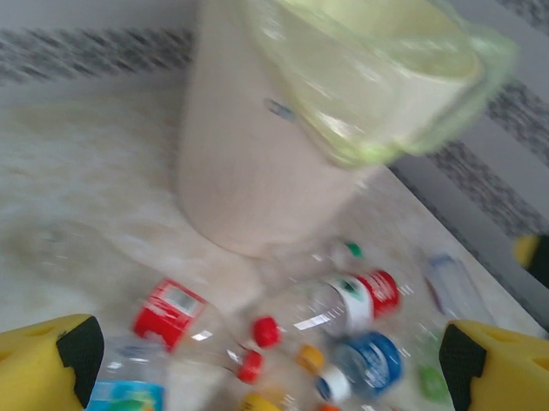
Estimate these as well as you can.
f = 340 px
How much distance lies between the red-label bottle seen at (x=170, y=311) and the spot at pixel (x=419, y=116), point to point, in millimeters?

About 269 millimeters.

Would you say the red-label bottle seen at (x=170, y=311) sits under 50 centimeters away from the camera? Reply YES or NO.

YES

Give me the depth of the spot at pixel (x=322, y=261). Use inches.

Roughly 19.3 inches from the viewpoint.

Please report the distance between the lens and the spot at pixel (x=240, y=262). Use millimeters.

Around 439 millimeters.

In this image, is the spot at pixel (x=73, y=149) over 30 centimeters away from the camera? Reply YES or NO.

YES

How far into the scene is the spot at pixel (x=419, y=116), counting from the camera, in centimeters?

Close to 26.6 centimeters.

